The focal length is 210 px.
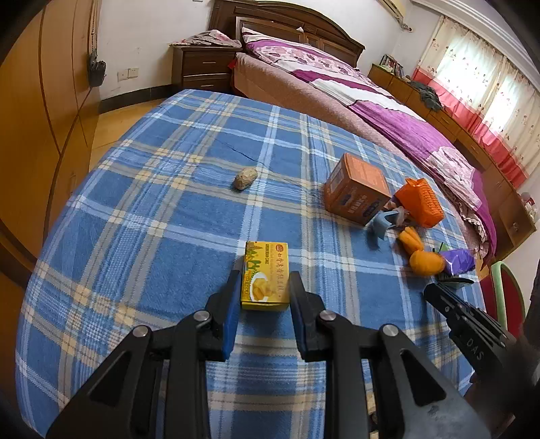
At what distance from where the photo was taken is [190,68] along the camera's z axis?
1.08m

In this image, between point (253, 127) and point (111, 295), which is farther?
point (253, 127)

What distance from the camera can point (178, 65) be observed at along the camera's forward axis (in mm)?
1089

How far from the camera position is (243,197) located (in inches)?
6.94

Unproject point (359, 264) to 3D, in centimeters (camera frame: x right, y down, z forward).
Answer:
(8.0, 3.5, 16.5)

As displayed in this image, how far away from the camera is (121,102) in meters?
1.18

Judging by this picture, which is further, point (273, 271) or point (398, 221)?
point (398, 221)

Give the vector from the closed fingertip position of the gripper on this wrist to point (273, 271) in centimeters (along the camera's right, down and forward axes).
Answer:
(0.4, -0.7, -1.1)

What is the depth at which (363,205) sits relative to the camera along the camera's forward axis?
0.18 m

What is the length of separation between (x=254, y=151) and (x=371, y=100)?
3.950 ft

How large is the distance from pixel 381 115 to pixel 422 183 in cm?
78.3

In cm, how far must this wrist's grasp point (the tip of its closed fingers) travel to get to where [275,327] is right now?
3.3

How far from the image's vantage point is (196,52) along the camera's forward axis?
3.282ft

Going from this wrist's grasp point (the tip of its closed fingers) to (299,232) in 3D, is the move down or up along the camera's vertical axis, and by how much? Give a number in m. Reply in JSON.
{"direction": "up", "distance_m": 0.028}

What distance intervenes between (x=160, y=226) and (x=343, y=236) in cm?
15.3

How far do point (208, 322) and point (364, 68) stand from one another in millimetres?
3641

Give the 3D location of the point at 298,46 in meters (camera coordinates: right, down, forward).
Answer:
(0.280, -1.621, 1.371)

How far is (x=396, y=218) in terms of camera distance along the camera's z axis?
0.20m

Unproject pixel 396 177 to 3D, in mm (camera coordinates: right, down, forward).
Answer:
(213, -76, 291)

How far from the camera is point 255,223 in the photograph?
0.16 metres

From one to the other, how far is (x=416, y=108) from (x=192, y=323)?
11.117ft

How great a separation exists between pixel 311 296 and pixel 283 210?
9.6 cm

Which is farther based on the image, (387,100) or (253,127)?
(387,100)

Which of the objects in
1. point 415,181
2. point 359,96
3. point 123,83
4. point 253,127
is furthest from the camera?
point 123,83

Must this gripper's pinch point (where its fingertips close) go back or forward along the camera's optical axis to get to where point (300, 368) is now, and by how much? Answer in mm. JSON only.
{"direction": "back", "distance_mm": 26}

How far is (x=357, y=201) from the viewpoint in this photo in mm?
174

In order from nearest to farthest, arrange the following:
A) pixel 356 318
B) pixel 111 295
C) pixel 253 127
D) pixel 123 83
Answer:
pixel 111 295, pixel 356 318, pixel 253 127, pixel 123 83
